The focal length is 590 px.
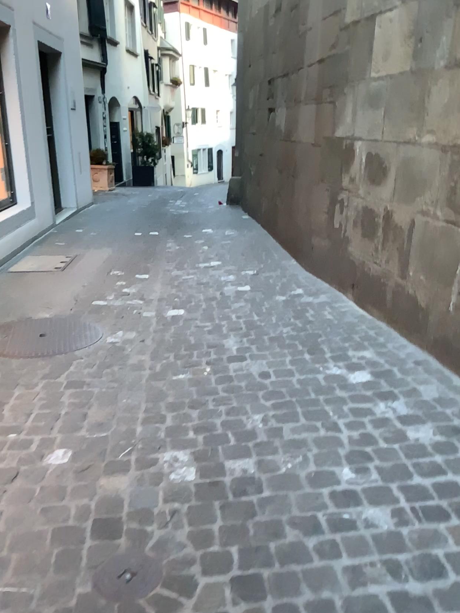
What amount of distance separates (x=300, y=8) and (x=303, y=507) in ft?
14.6

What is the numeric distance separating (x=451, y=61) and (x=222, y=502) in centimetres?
218

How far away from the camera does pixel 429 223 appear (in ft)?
9.70

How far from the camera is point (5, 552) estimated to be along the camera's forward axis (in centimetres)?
172

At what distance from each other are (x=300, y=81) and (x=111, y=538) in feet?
13.7

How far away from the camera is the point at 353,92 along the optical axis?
3800 millimetres

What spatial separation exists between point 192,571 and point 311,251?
11.2 ft

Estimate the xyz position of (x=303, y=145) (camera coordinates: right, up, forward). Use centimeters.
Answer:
(60, 132, 488)

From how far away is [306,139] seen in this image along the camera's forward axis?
4.80 m

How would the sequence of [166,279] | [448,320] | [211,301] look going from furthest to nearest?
[166,279] → [211,301] → [448,320]

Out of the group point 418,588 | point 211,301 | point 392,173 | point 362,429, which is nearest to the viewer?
point 418,588

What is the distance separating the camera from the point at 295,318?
3640 mm

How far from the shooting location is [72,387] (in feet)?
9.19

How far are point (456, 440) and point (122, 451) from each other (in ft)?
4.11

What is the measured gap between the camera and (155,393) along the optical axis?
2.73m

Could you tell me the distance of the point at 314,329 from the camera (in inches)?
135

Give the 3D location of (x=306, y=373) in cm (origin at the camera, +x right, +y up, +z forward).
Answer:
(37, -33, 285)

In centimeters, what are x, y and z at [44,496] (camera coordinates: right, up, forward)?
(-63, -64, 198)

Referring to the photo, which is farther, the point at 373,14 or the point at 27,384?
the point at 373,14

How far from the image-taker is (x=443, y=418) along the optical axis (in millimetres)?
2357

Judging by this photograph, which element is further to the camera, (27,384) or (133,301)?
(133,301)

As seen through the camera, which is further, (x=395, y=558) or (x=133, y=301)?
(x=133, y=301)

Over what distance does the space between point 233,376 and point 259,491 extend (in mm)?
941
